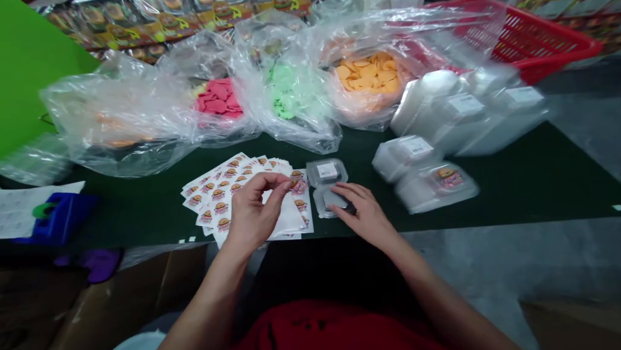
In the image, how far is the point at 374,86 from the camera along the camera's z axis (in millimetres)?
557

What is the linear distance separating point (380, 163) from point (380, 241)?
198 mm

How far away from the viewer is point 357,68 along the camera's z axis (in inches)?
24.71

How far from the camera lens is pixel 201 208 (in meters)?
0.47

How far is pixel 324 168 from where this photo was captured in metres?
0.44

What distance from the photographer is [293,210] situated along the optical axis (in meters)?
0.44

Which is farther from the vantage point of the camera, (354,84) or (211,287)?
(354,84)

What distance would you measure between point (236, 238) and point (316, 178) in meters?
0.24

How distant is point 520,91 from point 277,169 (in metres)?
0.50

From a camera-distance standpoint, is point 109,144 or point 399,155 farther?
point 109,144

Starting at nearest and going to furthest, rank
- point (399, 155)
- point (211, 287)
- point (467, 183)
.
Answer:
point (211, 287), point (467, 183), point (399, 155)

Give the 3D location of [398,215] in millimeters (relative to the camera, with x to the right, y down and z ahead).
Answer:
(489, 297, 1104)

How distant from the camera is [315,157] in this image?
53.4cm

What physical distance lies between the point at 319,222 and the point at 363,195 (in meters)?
0.13

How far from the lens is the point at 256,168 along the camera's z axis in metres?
0.51

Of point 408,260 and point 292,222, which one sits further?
point 292,222

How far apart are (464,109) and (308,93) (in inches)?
13.44

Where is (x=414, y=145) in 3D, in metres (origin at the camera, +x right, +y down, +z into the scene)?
(0.185, -0.071, 0.340)

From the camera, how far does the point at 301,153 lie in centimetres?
53.5

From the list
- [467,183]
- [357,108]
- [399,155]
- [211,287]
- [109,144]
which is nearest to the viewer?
[211,287]

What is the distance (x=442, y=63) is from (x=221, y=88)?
62.8 centimetres

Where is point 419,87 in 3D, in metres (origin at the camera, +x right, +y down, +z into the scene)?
(0.216, -0.230, 0.370)

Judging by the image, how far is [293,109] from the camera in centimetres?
46.2
